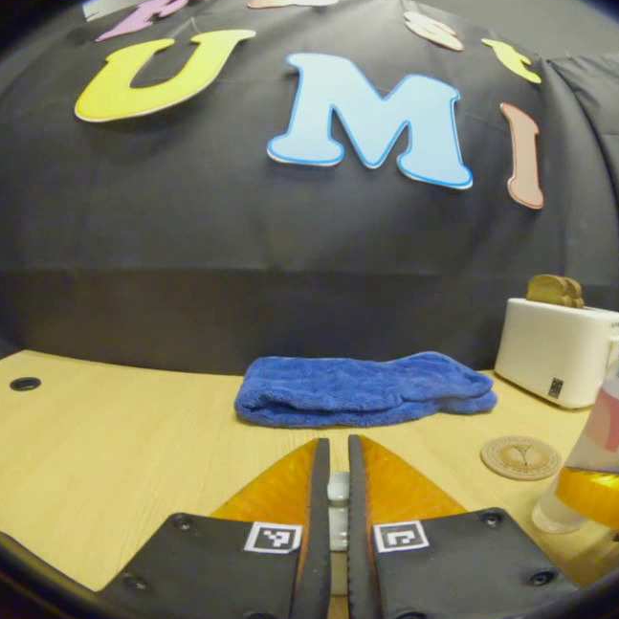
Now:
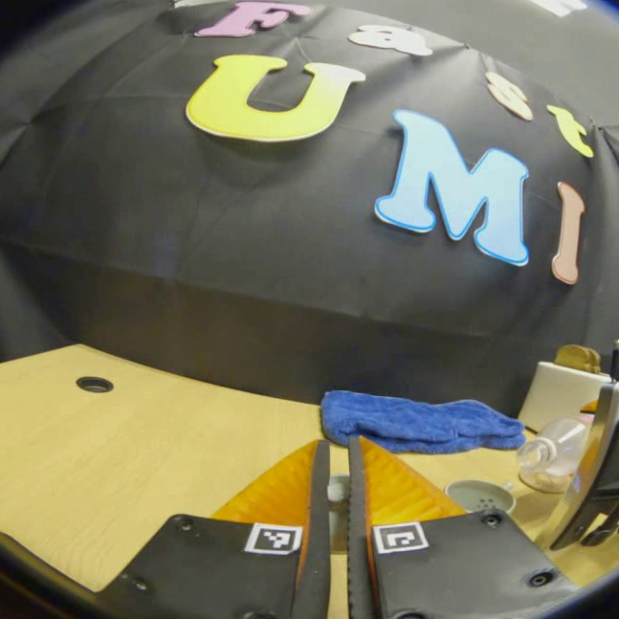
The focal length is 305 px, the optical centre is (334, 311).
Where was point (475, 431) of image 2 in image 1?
[424, 392]
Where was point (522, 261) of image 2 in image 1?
[466, 184]
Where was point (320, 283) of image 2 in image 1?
[219, 242]
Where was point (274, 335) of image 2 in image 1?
[182, 307]
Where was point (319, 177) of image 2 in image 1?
[208, 135]
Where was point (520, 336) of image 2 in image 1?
[485, 271]
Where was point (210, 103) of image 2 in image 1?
[95, 95]
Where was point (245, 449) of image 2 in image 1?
[139, 434]
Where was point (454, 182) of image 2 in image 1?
[364, 110]
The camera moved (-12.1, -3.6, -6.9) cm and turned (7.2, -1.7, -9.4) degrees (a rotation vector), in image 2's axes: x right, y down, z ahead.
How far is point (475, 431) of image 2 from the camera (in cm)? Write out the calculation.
In image 1: (424, 392)
Lens distortion: too large to triangulate
Depth ≈ 42.3 cm
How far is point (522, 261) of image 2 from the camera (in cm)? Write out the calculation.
In image 1: (466, 184)
Lens distortion: too large to triangulate
Depth ≈ 59.3 cm
